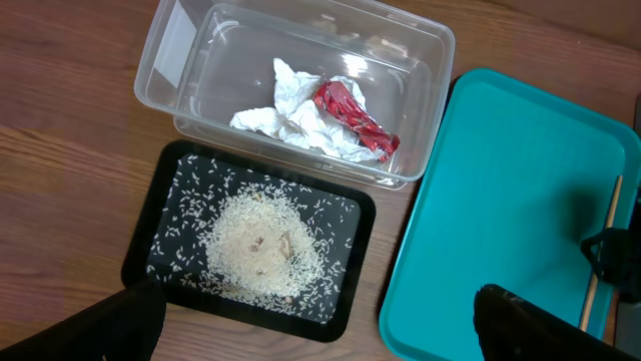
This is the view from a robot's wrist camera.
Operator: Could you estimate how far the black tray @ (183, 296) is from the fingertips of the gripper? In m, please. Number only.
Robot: 0.373
